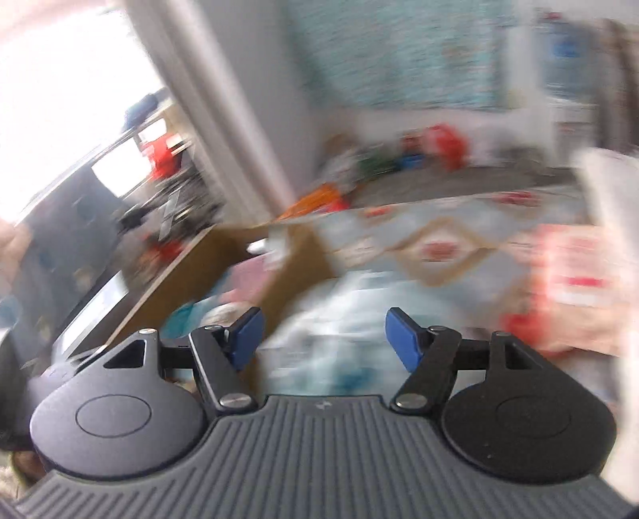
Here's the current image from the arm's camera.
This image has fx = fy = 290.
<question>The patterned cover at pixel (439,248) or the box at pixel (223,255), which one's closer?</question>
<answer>patterned cover</answer>
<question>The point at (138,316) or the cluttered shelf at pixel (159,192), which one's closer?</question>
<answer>point at (138,316)</answer>
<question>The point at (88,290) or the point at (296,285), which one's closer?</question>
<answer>point at (296,285)</answer>
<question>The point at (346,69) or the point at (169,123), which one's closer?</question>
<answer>point at (346,69)</answer>
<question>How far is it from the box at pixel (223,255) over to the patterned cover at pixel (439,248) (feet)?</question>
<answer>1.5</answer>
